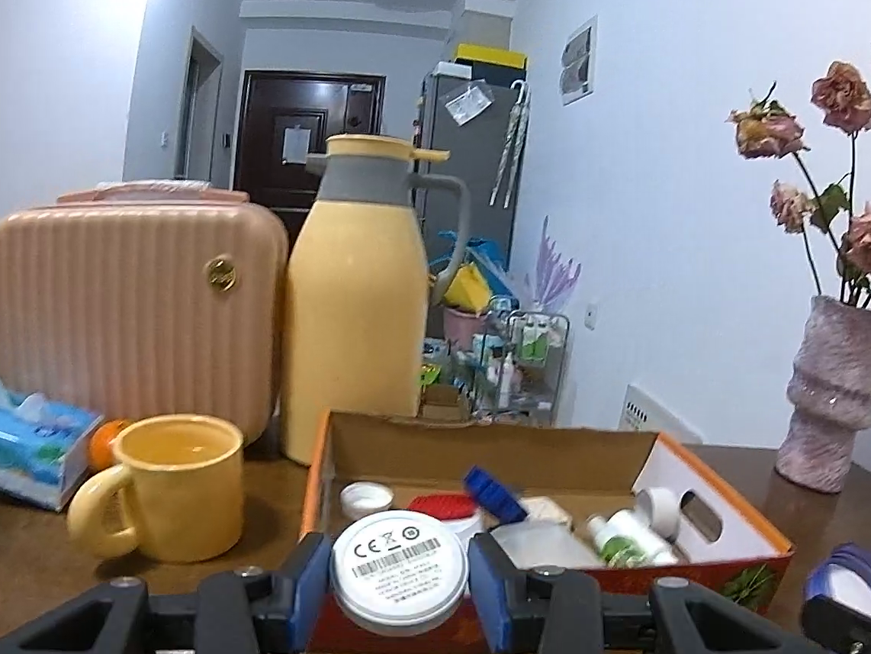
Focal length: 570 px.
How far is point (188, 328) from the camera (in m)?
0.483
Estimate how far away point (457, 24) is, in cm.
335.4
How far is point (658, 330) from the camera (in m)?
1.473
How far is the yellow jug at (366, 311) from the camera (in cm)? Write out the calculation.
Physical size ≈ 25.8 cm
Edge pixels: (347, 412), (399, 138)
Apparent size = √((399 − 347)² + (412 − 138)²) = 279 px
Distance = focal length × physical size / apparent size = 570 × 25.8 / 279 = 52.7 cm
